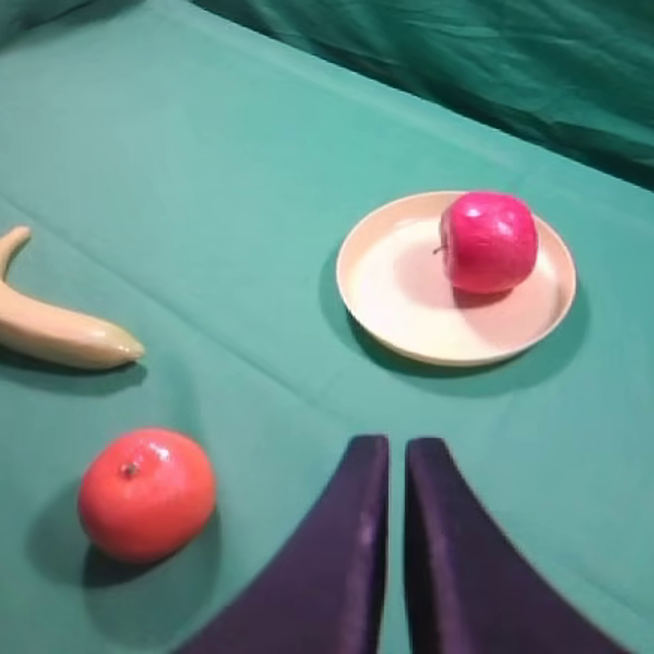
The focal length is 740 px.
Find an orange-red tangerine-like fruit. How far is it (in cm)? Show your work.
Pixel: (144, 492)
Endpoints: (102, 450), (191, 539)
Span in pixels = √((191 - 102)² + (539 - 450)²) = 126 px
True span ≈ 7.2 cm
Depth = focal length · true span / span in pixels = 740 · 7.2 / 126 = 42.3 cm
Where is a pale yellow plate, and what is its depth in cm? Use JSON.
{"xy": [393, 287], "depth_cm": 58.6}
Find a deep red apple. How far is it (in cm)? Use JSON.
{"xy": [486, 242], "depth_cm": 52.4}
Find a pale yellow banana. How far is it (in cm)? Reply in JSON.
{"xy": [33, 315], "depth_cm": 52.3}
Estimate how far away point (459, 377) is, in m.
0.528
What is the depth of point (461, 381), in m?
0.526
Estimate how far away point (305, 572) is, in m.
0.079
